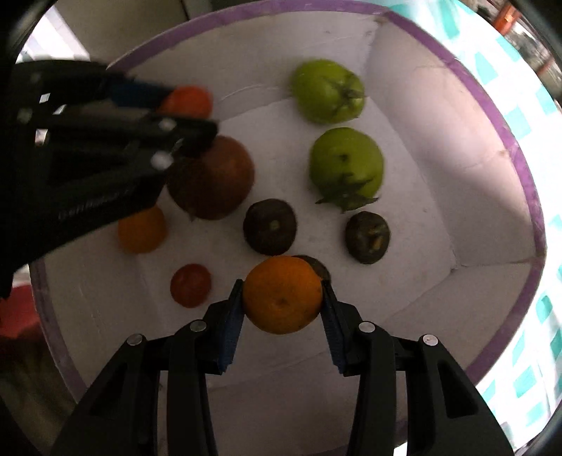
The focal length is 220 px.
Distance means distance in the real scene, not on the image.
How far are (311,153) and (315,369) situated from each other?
6.55 inches

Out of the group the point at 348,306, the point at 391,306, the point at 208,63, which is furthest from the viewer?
the point at 391,306

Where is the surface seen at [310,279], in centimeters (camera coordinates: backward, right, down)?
(-10.2, 1.4, 2.2)

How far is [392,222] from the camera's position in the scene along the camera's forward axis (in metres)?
0.180

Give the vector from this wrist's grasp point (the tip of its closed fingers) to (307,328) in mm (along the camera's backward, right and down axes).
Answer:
(-38, 20, 44)

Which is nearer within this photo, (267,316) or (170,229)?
(267,316)

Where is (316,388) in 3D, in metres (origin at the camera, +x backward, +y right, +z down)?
(-0.120, 0.024, 0.107)

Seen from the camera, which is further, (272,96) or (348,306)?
(272,96)

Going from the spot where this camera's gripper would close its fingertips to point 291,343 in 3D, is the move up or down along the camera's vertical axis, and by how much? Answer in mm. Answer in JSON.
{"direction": "down", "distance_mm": 57}

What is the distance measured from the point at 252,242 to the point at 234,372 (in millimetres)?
119

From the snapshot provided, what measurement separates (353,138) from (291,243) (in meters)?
0.089

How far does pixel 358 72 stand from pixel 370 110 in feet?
0.153

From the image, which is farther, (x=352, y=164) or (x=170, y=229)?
(x=170, y=229)

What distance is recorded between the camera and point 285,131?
191mm

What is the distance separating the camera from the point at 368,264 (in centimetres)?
16.4

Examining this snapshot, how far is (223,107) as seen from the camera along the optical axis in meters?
0.176

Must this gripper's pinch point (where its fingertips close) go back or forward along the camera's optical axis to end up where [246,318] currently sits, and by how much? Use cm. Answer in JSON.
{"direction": "forward", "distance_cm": 3.9}

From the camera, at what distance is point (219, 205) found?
0.423ft

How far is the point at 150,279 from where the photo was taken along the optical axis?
171 mm

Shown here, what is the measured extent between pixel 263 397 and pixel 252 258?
114mm

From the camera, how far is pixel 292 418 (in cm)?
9.6

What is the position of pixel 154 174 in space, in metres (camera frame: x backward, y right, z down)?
(-0.051, -0.036, -0.016)

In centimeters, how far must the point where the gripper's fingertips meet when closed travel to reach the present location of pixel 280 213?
5.6

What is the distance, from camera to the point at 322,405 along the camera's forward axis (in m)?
0.099

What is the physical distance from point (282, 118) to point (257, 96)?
0.034 metres

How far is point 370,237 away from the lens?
0.512 feet

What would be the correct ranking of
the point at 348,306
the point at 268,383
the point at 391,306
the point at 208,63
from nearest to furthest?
the point at 348,306, the point at 208,63, the point at 268,383, the point at 391,306
